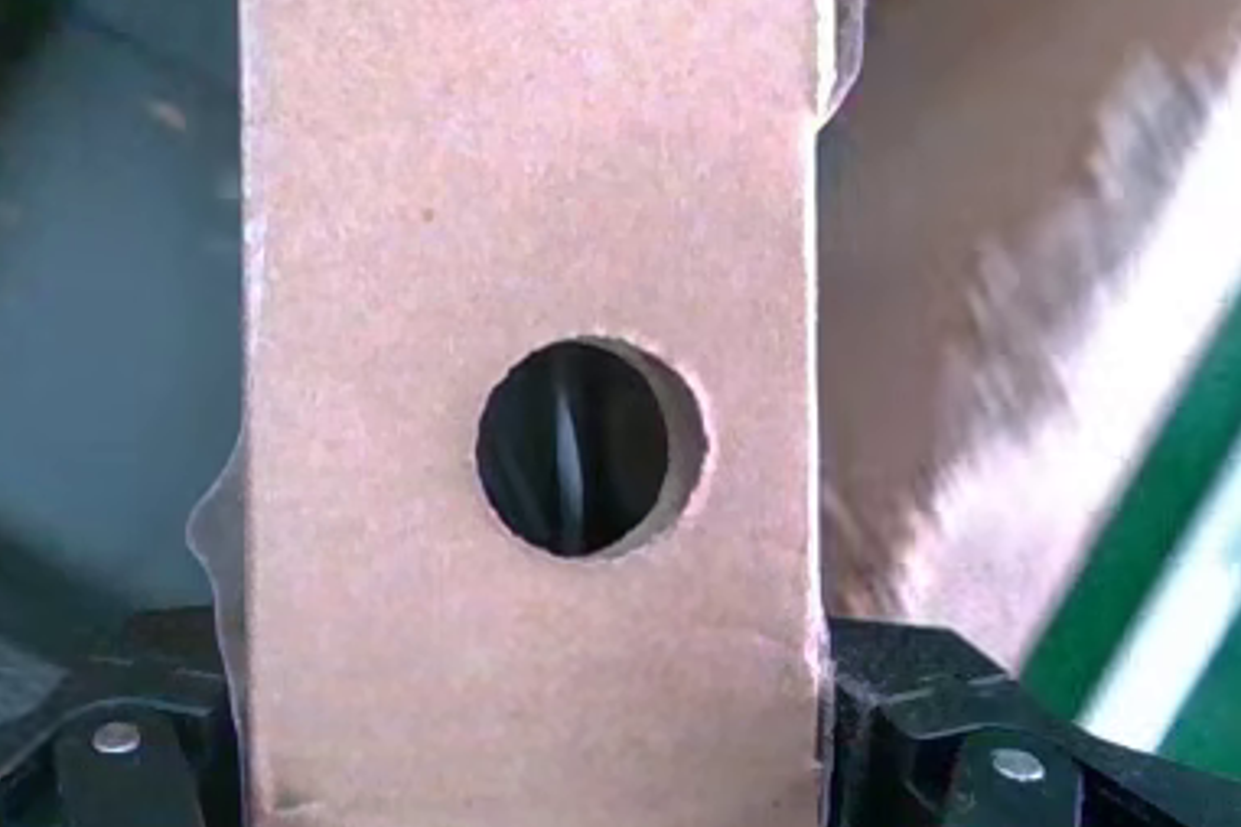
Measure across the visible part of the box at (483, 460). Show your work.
True size ≈ 4.9 cm
Edge pixels: (242, 456), (816, 466)
Size in the image = √((816 - 242)² + (466 - 456)²) = 574 px
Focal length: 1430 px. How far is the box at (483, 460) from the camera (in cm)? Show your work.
Depth = focal length · true size / size in the image = 1430 · 4.9 / 574 = 12.2 cm
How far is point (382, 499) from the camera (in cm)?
11.9
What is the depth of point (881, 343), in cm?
32.3
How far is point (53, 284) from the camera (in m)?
0.478
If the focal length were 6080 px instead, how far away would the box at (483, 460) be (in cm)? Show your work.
Depth = focal length · true size / size in the image = 6080 · 4.9 / 574 = 51.9 cm
